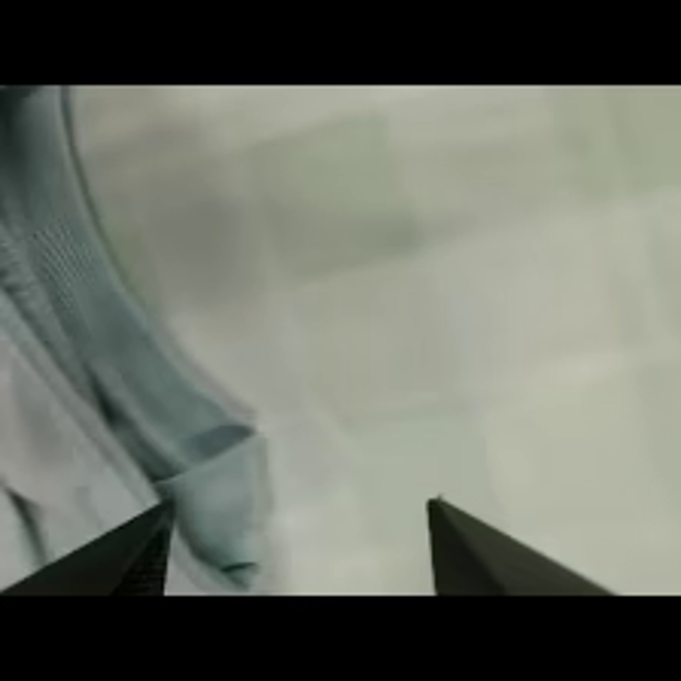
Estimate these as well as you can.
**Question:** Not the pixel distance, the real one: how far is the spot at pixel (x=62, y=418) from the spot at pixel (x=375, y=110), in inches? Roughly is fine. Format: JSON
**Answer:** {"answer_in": 6}

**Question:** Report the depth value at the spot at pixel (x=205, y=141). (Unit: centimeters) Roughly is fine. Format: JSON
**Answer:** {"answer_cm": 21}

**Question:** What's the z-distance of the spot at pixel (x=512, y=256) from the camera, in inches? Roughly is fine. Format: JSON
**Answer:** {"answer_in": 8}

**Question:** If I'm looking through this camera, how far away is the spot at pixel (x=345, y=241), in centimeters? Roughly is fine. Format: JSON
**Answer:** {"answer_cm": 20}

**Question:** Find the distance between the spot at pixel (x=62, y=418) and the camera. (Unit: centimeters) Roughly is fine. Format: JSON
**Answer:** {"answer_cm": 25}

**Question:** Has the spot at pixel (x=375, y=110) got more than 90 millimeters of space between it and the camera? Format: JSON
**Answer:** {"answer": true}

